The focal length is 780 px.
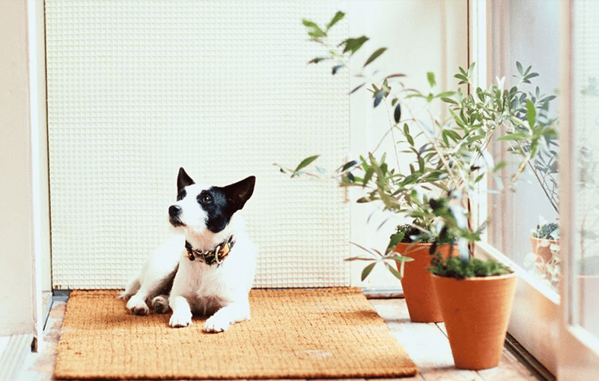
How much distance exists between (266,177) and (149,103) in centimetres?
55

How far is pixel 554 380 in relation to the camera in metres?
2.06

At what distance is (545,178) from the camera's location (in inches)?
95.2

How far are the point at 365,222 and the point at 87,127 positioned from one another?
118 cm

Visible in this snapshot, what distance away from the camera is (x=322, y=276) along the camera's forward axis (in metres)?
3.19

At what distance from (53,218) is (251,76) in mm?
974

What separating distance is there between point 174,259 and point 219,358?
2.51 ft

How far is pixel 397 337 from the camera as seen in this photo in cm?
250

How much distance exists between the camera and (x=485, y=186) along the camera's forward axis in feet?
9.40

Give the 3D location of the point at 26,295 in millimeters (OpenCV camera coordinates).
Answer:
(-841, 322, 2404)

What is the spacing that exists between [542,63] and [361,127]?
0.91m

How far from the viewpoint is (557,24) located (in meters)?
2.25

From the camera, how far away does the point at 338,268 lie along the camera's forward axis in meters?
3.19

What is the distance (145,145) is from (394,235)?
3.91ft

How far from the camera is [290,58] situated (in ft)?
10.2

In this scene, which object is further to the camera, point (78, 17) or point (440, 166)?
point (78, 17)

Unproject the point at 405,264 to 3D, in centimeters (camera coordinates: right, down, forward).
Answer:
(36, 25, 264)

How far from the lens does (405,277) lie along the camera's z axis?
2.66 metres

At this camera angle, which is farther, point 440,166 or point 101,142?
point 101,142

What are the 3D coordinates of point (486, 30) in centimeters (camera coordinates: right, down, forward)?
(70, -60, 293)

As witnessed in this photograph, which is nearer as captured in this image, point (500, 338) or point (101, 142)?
point (500, 338)
